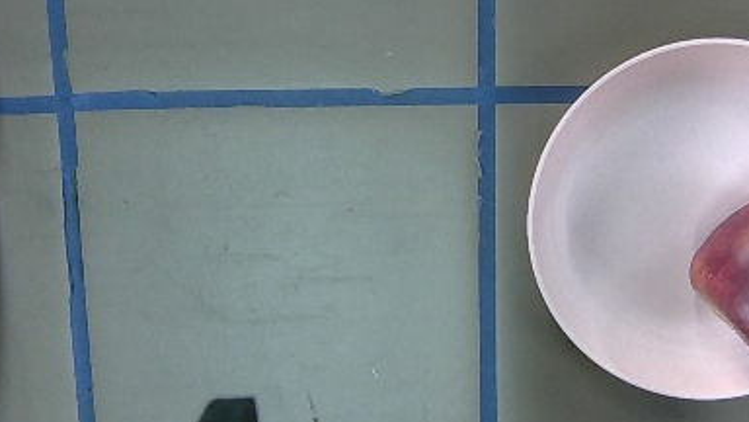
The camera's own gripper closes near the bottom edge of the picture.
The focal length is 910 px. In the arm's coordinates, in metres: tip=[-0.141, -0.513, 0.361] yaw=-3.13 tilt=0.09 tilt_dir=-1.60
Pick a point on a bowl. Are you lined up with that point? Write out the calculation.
Bowl: at (699, 127)
Going straight down, the gripper lands at: (500, 189)
Gap right in the image: about 0.110 m
Gap up in the image: about 0.034 m
Image right, in the arm's axes = (cos(yaw), sin(yaw)) = (cos(-3.13), sin(-3.13)) = (-1.000, -0.012)
Image up, in the arm's axes = (-sin(yaw), cos(yaw)) = (0.012, -1.000)
Move = gap right * image right + gap up * image up = 0.110 * (-1.000, -0.012) + 0.034 * (0.012, -1.000) = (-0.110, -0.035) m
Target = tip + move = (-0.141, -0.513) + (-0.110, -0.035) = (-0.251, -0.548) m
Length of the move = sqrt((-0.110)^2 + (-0.035)^2) = 0.115 m
Lined up (within 0.02 m)? 0.115 >= 0.02, so no
